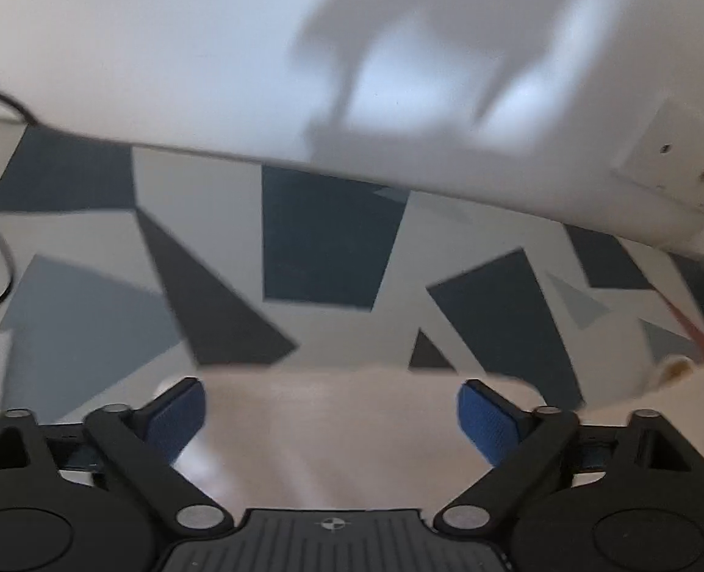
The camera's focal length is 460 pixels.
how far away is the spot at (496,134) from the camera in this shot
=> 31.6 cm
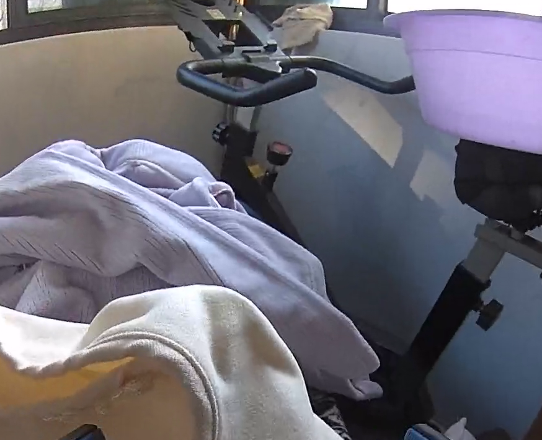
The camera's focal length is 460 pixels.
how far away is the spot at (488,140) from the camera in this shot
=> 57.1 cm
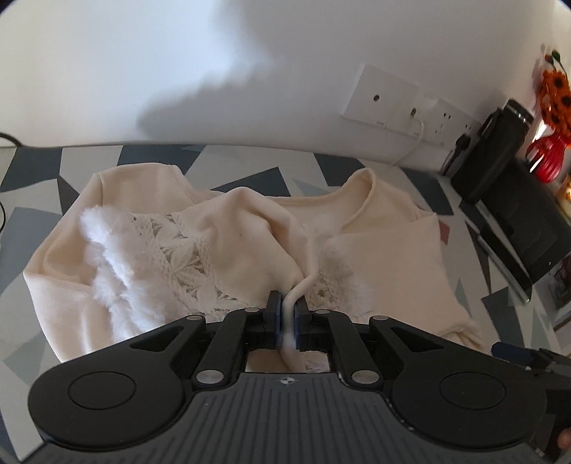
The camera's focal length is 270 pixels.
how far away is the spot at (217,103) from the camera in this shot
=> 29.0 cm
